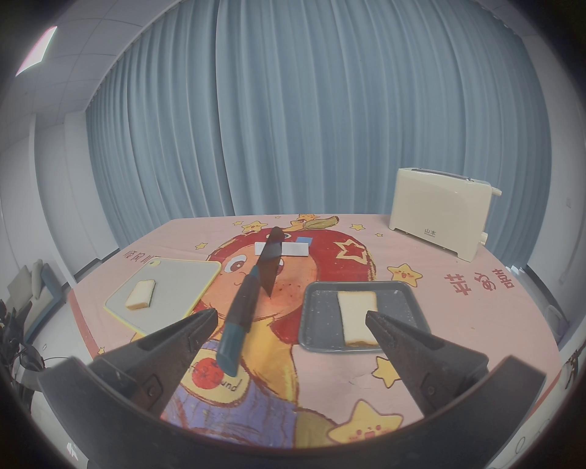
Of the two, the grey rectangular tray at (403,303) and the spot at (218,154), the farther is the spot at (218,154).
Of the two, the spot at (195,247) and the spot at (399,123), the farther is the spot at (399,123).
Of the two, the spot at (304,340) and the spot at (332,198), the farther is the spot at (332,198).
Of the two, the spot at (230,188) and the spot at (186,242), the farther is the spot at (230,188).
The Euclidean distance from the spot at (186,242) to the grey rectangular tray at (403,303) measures 55 centimetres.
